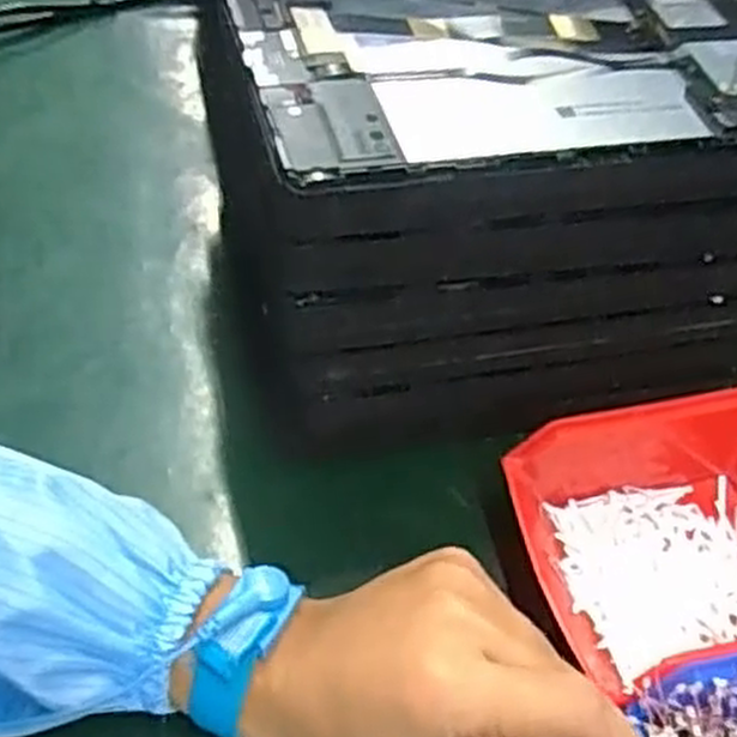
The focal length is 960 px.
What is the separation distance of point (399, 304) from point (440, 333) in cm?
2.7

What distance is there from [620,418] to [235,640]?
190 millimetres

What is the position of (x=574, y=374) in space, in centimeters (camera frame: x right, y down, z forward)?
(9.7, 0.3, 44.6)

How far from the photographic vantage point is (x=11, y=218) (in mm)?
557

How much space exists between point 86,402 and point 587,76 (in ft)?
0.902

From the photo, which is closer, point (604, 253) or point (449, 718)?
point (449, 718)

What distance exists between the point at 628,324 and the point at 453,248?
10.6cm

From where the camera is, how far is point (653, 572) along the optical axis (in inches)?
16.61

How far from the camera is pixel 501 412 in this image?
1.469ft

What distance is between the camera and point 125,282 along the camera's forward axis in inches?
20.87

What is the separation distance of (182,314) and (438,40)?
0.666 feet

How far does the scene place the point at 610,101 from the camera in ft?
1.264

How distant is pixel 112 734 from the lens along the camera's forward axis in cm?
35.9

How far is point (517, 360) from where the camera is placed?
42.9 cm

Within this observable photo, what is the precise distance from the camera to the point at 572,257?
39.3 centimetres

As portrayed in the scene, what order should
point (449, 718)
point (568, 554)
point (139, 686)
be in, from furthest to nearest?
1. point (568, 554)
2. point (139, 686)
3. point (449, 718)

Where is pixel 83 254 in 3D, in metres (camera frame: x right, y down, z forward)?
(-0.161, -0.064, 0.546)

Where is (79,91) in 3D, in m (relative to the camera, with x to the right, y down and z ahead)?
(-0.195, -0.187, 0.656)

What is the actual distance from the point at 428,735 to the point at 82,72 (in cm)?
53.8

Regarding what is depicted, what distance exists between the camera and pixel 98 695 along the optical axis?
32.9cm

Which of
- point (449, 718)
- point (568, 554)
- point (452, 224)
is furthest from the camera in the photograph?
point (568, 554)

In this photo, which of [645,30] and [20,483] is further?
[645,30]
